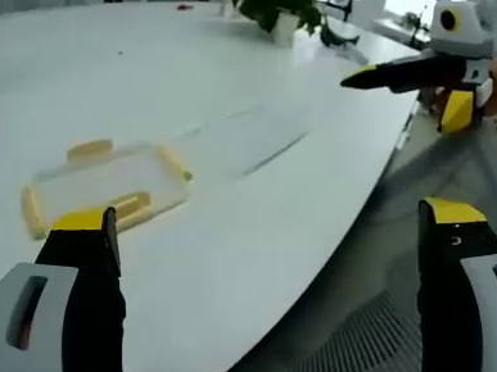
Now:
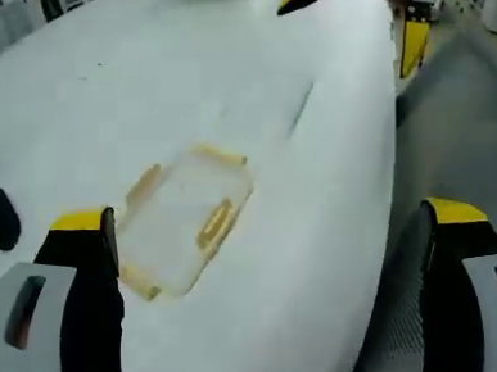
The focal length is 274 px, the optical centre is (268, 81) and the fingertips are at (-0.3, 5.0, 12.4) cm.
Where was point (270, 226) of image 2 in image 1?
[177, 239]
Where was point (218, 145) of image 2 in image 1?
[172, 153]
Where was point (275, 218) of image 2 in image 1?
[186, 235]
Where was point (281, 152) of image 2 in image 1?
[229, 185]
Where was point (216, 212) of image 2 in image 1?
[127, 198]
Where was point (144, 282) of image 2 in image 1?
[36, 221]
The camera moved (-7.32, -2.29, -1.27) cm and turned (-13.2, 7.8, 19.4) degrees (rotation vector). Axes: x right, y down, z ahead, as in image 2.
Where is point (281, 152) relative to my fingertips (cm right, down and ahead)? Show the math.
Match in image 1: (229, 185)
Lens distortion: small
Corrected for the turn = (229, 185) rotated by (13.2, -7.8, -19.4) degrees = (220, 133)
Parallax in x = 220 - 281 = -61 px
Pixels from centre = 220 - 268 = -48 px
Depth = (focal length * move right - pixels from centre * move ahead) / parallax = (274 * (-7.32) - (-48) * (-1.27)) / (-61) = (-2005.68 - 60.96) / (-61) = -2066.64 / (-61) = 33.9 cm
Right of the camera = (x - centre x) * depth / focal length = (281 - 268) * 33.9 / 274 = 1.6 cm
Down from the camera = (y - centre y) * depth / focal length = (152 - 81) * 33.9 / 274 = 8.8 cm
From the fingertips = (right, down, depth) - fingertips = (1.6, 8.8, 33.9) - (-0.3, 5.0, 12.4) = (1.9, 3.8, 21.5) cm
Between the fingers? no
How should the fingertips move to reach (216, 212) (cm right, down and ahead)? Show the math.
Match in image 1: (127, 198)
Lens distortion: too large to triangulate
Depth by eye ~ 23.3 cm
Right of the camera ~ -4.9 cm
Down from the camera ~ 12.3 cm
From the fingertips = (right, down, depth) - fingertips = (-4.9, 12.3, 23.3) - (-0.3, 5.0, 12.4) = (-4.6, 7.3, 10.9) cm
Between the fingers? no
